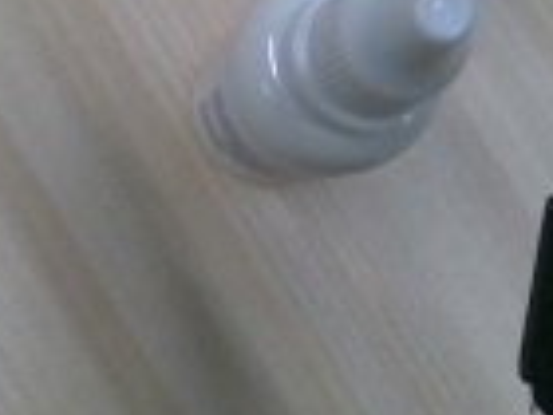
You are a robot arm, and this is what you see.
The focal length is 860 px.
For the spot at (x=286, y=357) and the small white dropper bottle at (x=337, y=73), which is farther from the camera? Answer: The spot at (x=286, y=357)
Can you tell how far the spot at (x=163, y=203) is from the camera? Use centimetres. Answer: 16.8 centimetres
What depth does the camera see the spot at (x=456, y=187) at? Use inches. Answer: 7.2 inches
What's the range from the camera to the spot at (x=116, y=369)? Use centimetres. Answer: 16.6 centimetres
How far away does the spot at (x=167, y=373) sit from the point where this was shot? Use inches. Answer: 6.6 inches
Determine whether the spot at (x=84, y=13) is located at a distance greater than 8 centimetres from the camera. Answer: Yes
